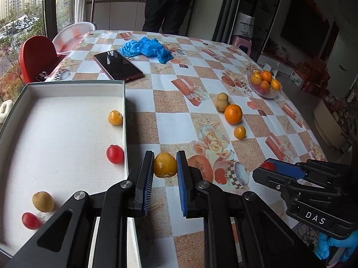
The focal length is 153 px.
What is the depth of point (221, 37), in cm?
149.6
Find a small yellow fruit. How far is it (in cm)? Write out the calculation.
Position in the image: (165, 165)
Edges: (165, 152), (165, 178)
Size in the image = 178 - 152 = 26 px
Real size: about 2.0 cm
Depth = focal length * real size / size in the image = 153 * 2.0 / 26 = 11.8 cm
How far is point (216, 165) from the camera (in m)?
0.212
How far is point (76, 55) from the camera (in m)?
0.371
